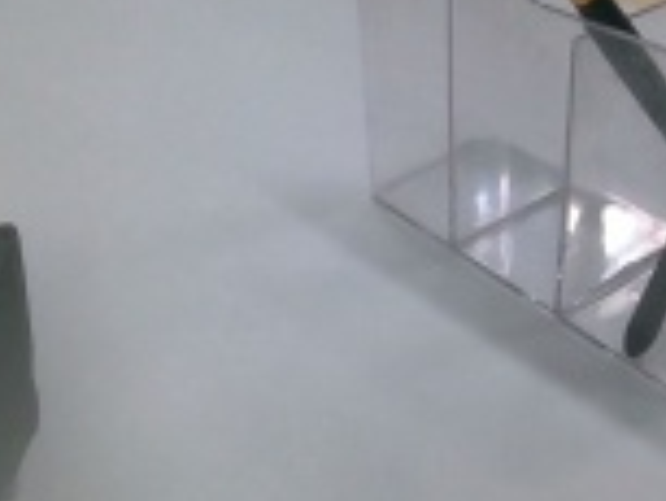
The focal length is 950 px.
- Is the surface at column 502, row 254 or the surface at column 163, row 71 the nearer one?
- the surface at column 502, row 254
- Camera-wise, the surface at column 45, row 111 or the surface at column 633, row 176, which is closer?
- the surface at column 633, row 176
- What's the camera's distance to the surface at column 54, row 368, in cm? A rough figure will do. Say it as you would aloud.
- twenty-five centimetres
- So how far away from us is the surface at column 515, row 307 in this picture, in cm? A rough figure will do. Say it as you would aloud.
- twenty-five centimetres
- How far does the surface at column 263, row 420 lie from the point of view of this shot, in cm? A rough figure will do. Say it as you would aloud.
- twenty-three centimetres
